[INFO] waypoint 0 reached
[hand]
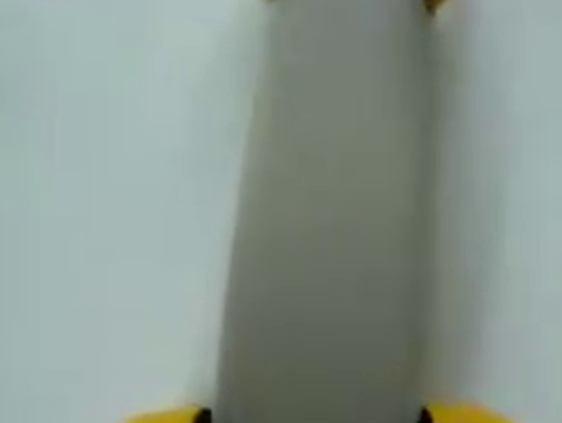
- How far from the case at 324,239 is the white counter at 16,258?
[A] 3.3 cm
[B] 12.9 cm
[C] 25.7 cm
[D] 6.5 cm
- B
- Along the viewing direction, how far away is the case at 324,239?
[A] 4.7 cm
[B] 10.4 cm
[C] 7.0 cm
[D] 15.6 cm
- B
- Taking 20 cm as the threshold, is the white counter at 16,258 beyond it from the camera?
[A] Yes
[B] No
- B
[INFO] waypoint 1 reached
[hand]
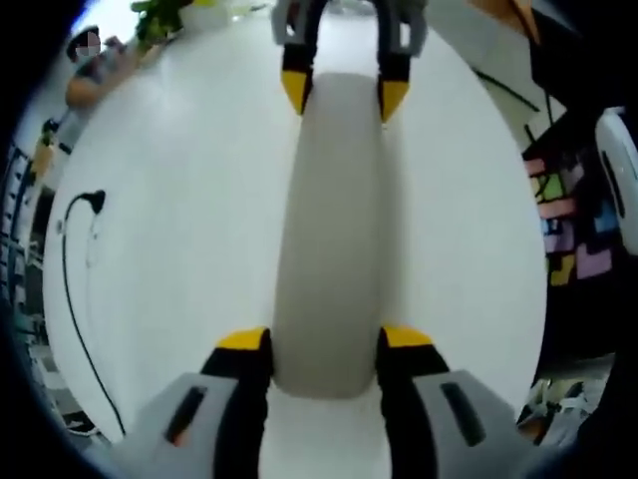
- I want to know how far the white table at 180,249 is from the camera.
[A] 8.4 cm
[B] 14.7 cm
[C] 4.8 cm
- B
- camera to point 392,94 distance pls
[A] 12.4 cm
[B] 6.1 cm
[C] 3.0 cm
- A
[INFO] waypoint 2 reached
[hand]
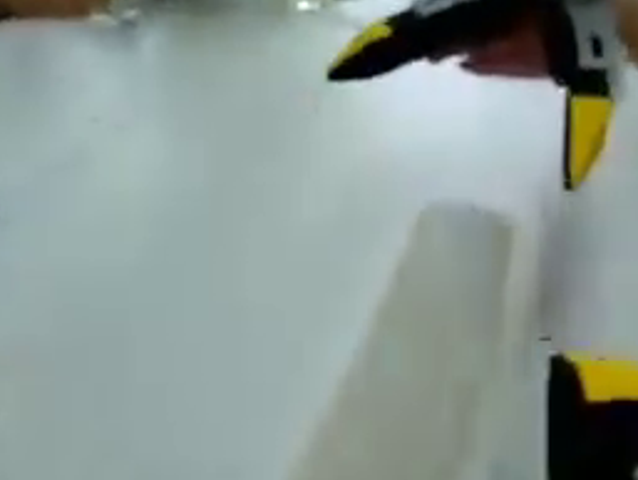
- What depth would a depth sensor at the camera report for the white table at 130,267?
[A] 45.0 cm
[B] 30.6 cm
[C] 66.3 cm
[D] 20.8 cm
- B
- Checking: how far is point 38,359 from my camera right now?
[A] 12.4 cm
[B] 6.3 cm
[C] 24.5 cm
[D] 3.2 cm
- C
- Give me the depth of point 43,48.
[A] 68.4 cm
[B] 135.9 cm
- A
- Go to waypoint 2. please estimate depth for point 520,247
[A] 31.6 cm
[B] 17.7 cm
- A
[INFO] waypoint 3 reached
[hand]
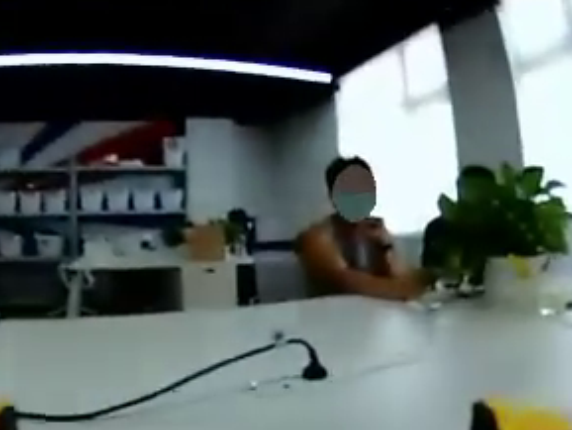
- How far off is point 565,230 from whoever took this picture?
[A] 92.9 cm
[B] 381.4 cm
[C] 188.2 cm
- A
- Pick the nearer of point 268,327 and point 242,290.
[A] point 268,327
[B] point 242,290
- A
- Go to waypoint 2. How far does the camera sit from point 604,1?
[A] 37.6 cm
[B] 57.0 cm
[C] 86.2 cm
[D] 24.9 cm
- D
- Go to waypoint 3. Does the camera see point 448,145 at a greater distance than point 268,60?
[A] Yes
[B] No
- B
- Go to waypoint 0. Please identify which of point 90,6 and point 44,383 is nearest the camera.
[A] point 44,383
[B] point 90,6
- A
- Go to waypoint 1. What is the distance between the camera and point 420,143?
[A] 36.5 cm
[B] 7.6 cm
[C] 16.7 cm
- C
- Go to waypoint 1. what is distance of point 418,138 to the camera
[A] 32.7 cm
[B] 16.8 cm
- B
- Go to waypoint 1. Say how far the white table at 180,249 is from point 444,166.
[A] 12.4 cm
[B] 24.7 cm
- B
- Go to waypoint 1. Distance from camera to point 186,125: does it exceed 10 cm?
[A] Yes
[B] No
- A
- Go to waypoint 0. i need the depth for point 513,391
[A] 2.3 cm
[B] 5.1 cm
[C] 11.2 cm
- C
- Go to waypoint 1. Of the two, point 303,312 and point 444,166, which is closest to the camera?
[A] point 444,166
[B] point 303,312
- B
